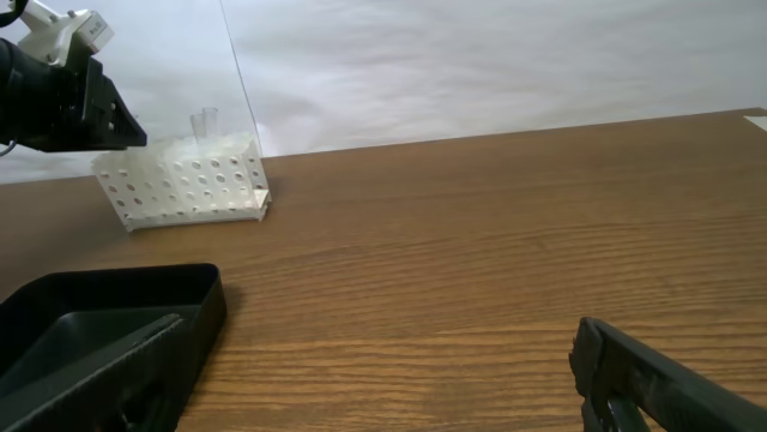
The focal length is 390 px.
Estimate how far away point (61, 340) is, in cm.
34.3
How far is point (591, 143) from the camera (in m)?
0.553
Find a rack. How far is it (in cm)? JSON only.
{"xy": [180, 185], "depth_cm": 45.6}
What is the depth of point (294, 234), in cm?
44.6
